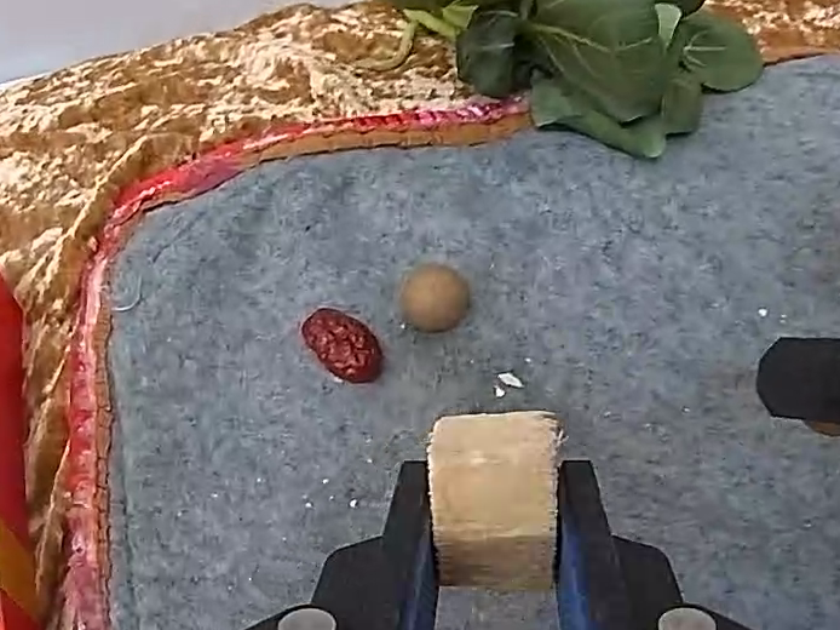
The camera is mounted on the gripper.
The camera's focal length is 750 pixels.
Q1. A rangefinder aimed at the tan round fruit near (x=435, y=297) accidentally measured the pale tan cut chunk instead. Is the resulting reading for the tan round fruit near (x=435, y=297) too high or too low?
A1. too low

Q2. An arrow drawn on the photo from the pale tan cut chunk to the red date points which way horizontally, left or right?
A2. left

Q3. Moving the pale tan cut chunk only sideways to close the gap with the red date, does it go right or left?
A3. left

